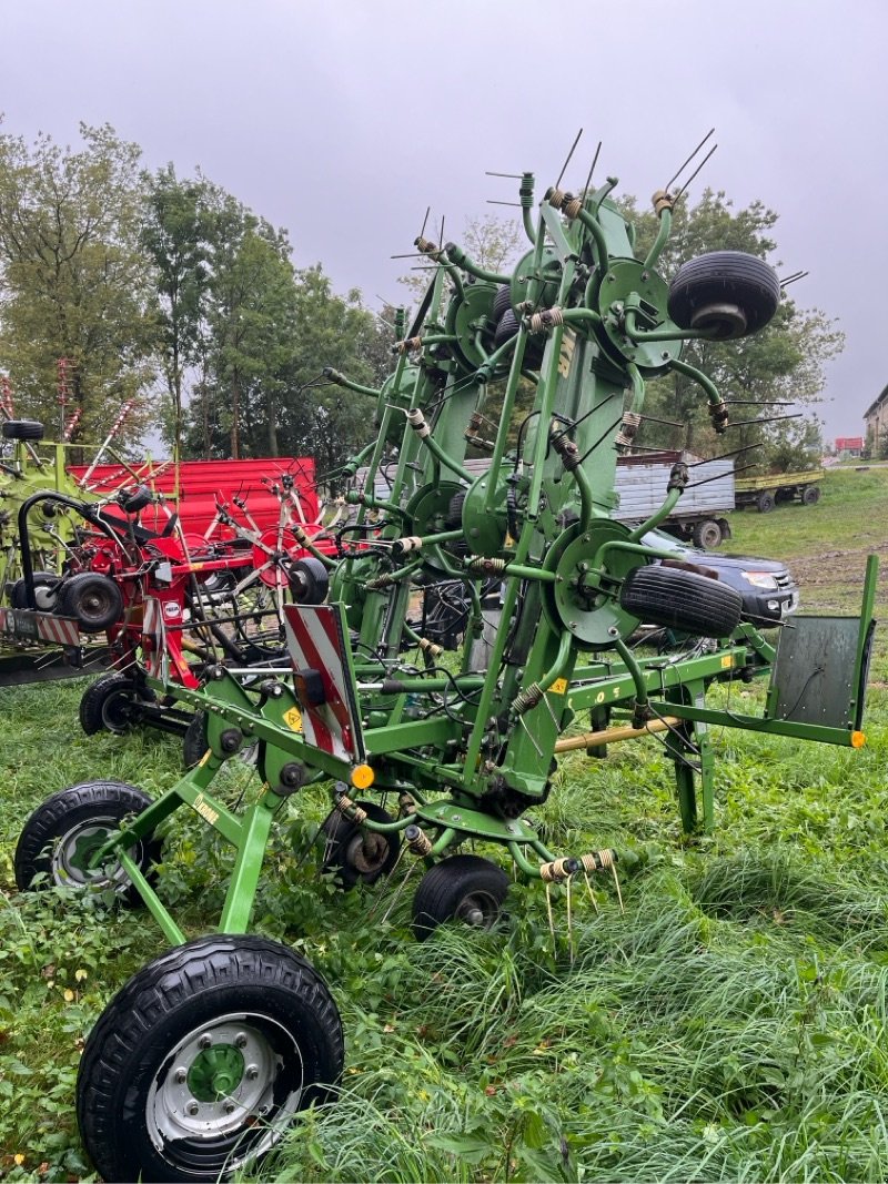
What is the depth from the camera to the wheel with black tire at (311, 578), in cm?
312.7
